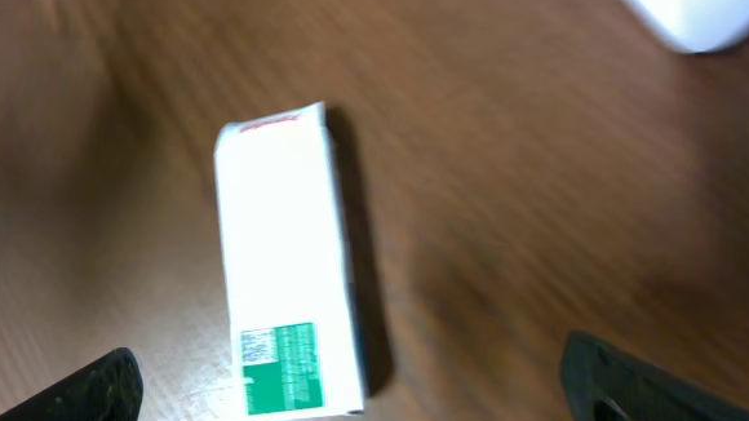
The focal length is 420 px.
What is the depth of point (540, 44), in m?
0.201
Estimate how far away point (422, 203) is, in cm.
19.9
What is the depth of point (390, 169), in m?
0.206
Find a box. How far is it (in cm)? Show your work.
Position in the image: (282, 220)
Edges: (268, 118), (303, 416)
Span in the image = √((303 − 268)² + (416 − 118)²) = 300 px
Physical span ≈ 13.0 cm
Depth = focal length × physical span ÷ span in the image = 420 × 13.0 ÷ 300 = 18.2 cm
